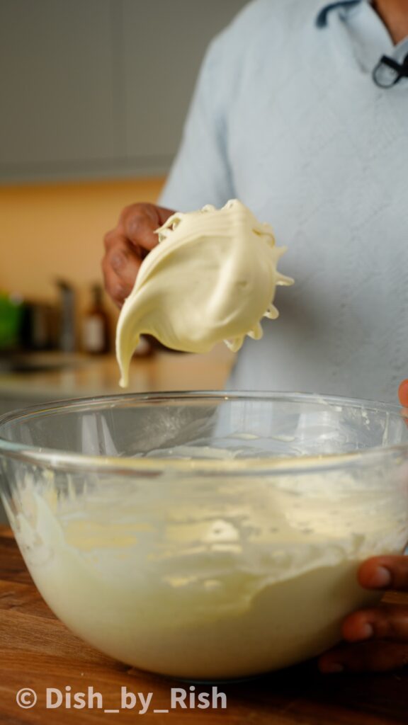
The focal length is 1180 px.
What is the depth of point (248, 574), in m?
0.634
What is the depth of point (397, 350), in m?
0.970
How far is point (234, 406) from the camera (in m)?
0.794
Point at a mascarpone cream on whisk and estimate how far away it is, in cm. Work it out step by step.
Position in the image: (203, 283)
Edges: (116, 355), (270, 227)
Apparent size = √((270 − 116)² + (355 − 227)²) = 200 px
True size ≈ 12.5 cm
Depth = focal length × true size / apparent size = 1180 × 12.5 / 200 = 73.8 cm
